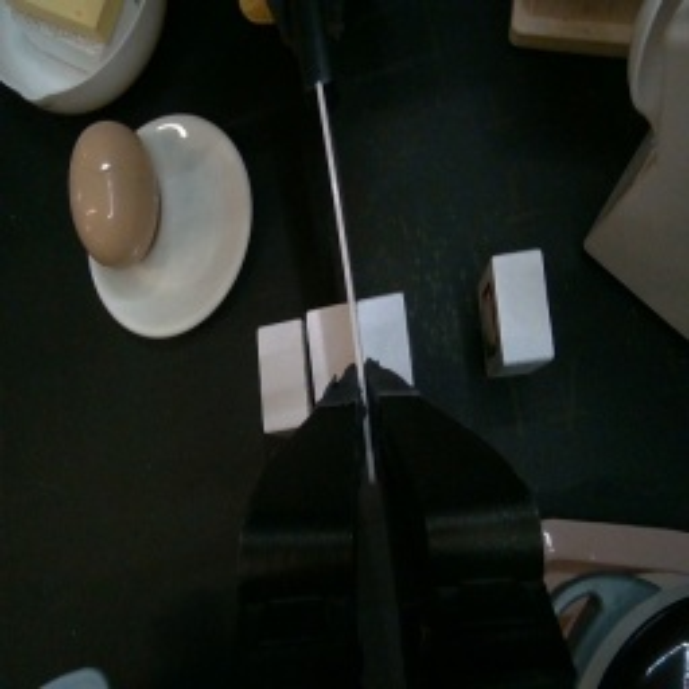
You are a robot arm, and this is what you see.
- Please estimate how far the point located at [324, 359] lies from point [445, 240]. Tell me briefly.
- Approximately 94 millimeters.
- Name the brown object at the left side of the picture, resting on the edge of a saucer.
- A brown egg.
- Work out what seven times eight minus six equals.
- Fifty.
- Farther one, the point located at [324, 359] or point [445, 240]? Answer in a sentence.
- Point [445, 240] is further away.
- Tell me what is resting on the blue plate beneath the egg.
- The plate under the egg is white, not blue, and only the egg is seen resting on it.
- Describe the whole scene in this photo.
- A black gripper holds a thin tool with a dark handle over a dark surface. Several small white blocks sit near the middle, with a brown egg on a white plate to the left and a bowl holding something yellow in the top left corner. Parts of other pale and pinkish objects show along the right side.
